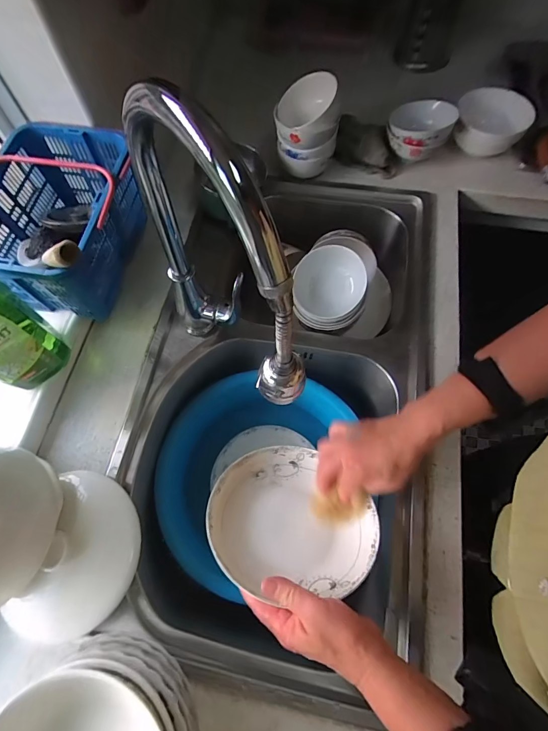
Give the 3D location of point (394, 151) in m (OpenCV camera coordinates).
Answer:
(0.220, -0.396, 0.685)

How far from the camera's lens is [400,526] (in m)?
0.523

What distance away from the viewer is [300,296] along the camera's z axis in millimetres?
582

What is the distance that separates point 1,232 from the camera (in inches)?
19.47

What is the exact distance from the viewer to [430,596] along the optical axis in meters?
0.438

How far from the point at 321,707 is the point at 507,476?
493 mm

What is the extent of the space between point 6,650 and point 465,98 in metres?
1.122

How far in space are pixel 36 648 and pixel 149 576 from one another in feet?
0.459

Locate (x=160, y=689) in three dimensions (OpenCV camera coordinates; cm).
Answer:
(-10.5, 29.5, 32.6)

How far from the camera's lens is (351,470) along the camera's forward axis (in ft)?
1.404

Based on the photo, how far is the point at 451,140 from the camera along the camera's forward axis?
2.263 feet

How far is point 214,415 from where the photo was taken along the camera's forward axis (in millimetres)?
604

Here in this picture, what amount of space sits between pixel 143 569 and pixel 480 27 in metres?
1.298

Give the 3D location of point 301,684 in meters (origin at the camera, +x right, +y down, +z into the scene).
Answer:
(0.028, 0.356, 0.408)

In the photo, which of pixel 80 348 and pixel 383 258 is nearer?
pixel 80 348

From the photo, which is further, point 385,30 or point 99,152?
point 385,30

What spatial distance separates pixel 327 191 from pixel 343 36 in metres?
0.398

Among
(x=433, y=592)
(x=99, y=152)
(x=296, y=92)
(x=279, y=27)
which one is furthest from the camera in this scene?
(x=279, y=27)

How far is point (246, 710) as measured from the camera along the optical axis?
1.308 feet

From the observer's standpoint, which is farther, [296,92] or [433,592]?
[296,92]

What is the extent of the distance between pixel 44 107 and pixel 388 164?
0.576m

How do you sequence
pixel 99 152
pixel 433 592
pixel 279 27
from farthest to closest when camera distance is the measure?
pixel 279 27 → pixel 99 152 → pixel 433 592

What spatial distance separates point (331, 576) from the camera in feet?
1.319
